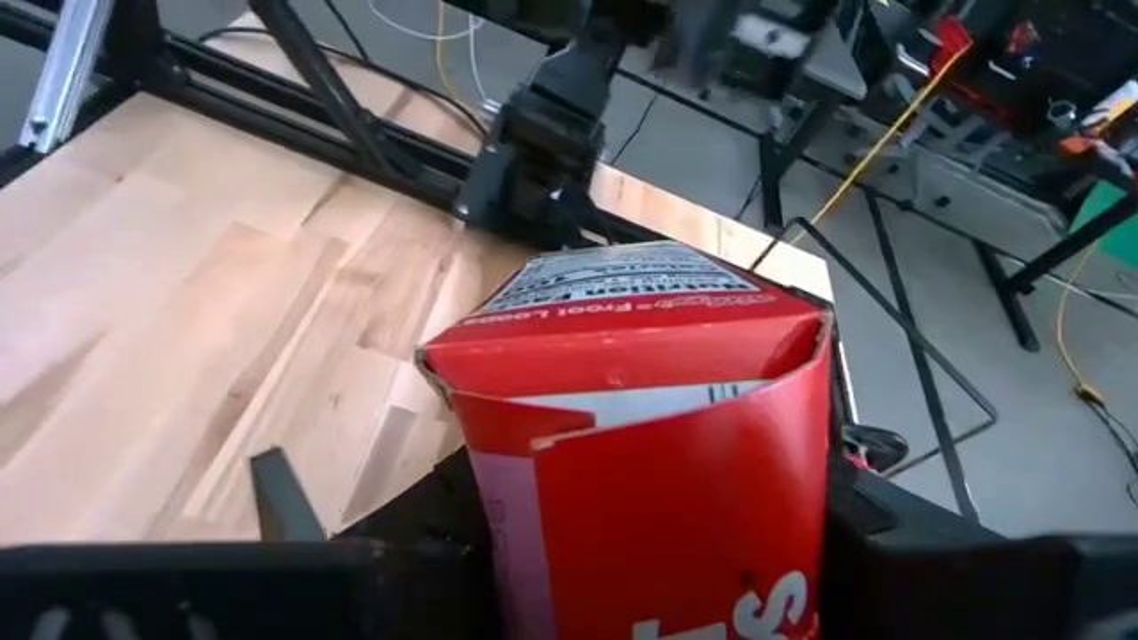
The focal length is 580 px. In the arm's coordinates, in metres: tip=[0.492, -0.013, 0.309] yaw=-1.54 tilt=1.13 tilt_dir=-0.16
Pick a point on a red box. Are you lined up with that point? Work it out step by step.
Red box: at (630, 376)
Spot straight below the gripper: (637, 419)
Offset right in the picture ≈ -0.022 m
Offset up in the picture ≈ -0.023 m (measured parallel to the ground, though from here the point appears above the landing spot)
Picture right, in the arm's axes = (cos(yaw), sin(yaw)) = (cos(-1.54), sin(-1.54)) = (0.031, -1.000)
Picture up, in the arm's axes = (-sin(yaw), cos(yaw)) = (1.000, 0.031)
Move = offset right × picture right + offset up × picture up = -0.022 × (0.031, -1.000) + (-0.023) × (1.000, 0.031) = (-0.024, 0.021) m
Goal = tip + move = (0.492, -0.013) + (-0.024, 0.021) = (0.468, 0.008) m
Length of the move = √((-0.024)² + 0.021²) = 0.032 m
Lined up (within 0.02 m)? 0.032 ≥ 0.02, so no
